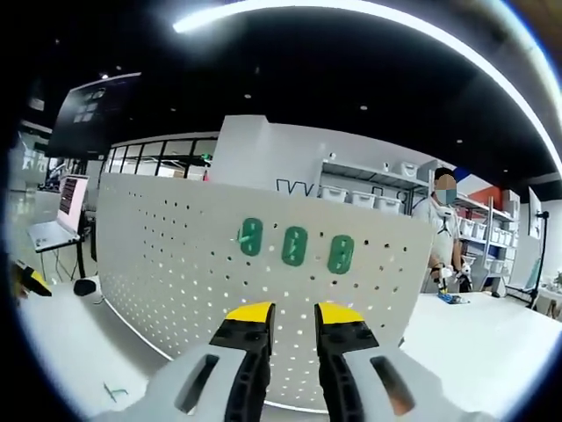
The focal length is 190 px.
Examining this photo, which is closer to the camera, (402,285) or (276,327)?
(402,285)

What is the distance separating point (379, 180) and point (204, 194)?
2.451 metres

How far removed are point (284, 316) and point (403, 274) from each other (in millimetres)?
152

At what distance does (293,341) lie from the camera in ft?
0.658

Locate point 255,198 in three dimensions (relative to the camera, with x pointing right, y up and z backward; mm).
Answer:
(-42, 20, -210)

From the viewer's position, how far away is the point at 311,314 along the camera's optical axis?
7.80 inches

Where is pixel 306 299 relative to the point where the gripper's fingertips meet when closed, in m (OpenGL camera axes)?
(0.006, -0.041, -0.072)

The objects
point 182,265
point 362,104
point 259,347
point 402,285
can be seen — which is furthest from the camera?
point 362,104

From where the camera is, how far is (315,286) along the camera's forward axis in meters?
0.198

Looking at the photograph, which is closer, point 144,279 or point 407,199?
point 144,279

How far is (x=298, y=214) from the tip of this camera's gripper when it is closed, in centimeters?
9.4

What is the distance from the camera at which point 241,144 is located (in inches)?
103.35

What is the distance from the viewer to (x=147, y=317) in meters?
0.246

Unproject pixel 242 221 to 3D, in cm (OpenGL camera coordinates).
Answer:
(-5.7, -0.7, -21.2)

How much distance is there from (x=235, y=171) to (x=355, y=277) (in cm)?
266.8

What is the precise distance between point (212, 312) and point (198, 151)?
4.025m

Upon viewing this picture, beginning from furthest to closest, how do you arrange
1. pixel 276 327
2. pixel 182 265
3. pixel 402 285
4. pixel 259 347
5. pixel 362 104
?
pixel 362 104 → pixel 182 265 → pixel 276 327 → pixel 402 285 → pixel 259 347

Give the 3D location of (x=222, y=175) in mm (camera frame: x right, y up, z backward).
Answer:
(-1031, 604, -2607)

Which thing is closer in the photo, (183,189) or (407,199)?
(183,189)

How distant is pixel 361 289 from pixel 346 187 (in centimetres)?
239.6

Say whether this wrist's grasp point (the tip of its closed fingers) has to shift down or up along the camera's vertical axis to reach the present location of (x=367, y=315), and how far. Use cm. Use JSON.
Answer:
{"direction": "down", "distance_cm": 6.5}

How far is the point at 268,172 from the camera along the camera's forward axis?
2606 millimetres

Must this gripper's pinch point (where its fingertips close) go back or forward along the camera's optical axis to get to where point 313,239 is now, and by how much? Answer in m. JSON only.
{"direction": "forward", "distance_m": 0.072}

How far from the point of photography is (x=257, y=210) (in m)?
0.210

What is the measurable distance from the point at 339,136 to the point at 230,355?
9.465 ft

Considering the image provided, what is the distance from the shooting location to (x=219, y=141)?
264.5 cm

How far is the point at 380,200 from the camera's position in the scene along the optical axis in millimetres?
1990
